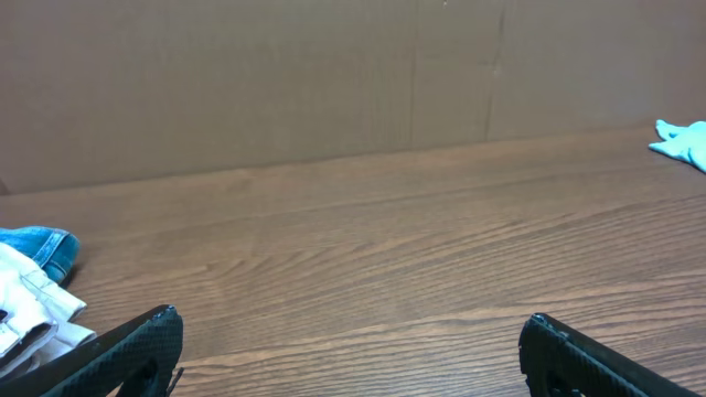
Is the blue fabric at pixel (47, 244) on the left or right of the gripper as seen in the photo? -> I'm going with left.
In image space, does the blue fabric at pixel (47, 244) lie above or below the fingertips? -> The blue fabric at pixel (47, 244) appears above the fingertips in the image.
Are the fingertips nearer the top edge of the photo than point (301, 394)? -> Yes.
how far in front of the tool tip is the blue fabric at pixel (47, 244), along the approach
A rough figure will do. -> 0.22 m.
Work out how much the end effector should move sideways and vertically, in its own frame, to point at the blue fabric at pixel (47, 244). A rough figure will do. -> You'd move 0.30 m to the left and 0.12 m down.
